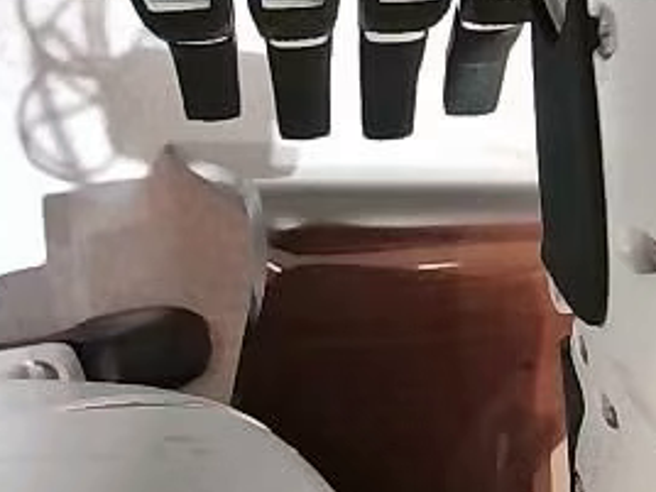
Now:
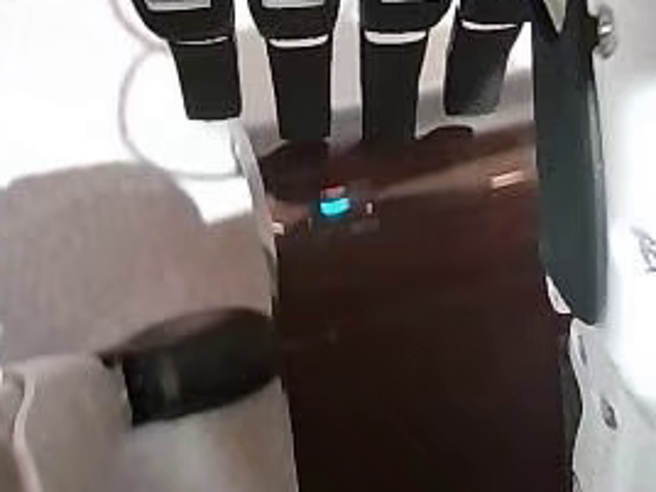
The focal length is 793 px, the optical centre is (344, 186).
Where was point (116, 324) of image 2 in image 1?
[63, 302]
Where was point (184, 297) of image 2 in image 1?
[131, 289]
